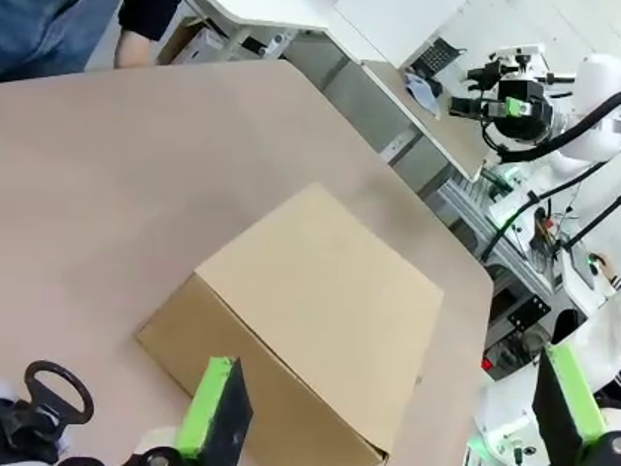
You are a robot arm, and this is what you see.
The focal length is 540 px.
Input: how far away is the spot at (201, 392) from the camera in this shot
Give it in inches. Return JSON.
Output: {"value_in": 4.9}
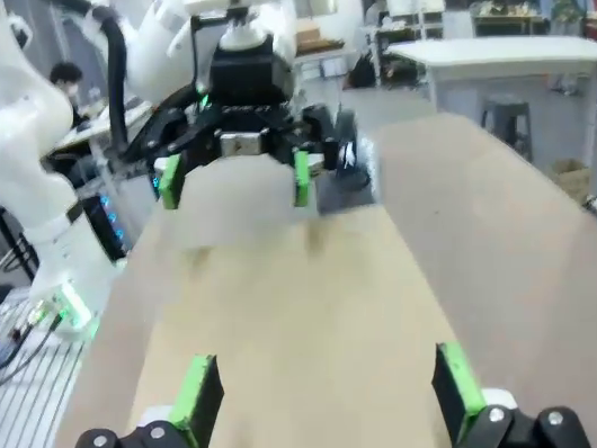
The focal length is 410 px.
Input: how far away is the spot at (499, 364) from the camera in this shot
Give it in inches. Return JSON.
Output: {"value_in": 10.8}
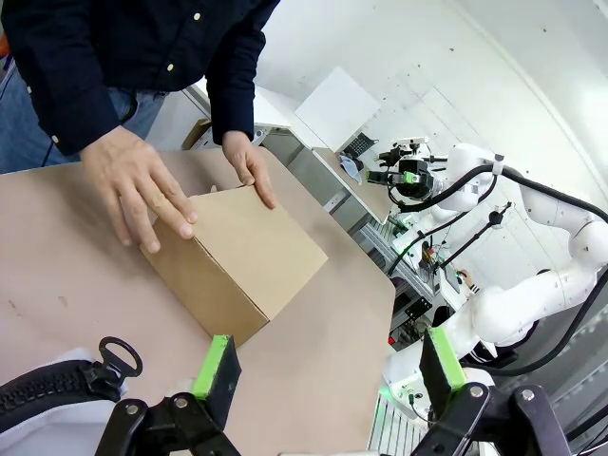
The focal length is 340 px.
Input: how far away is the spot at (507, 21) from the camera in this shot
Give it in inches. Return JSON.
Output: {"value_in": 89.7}
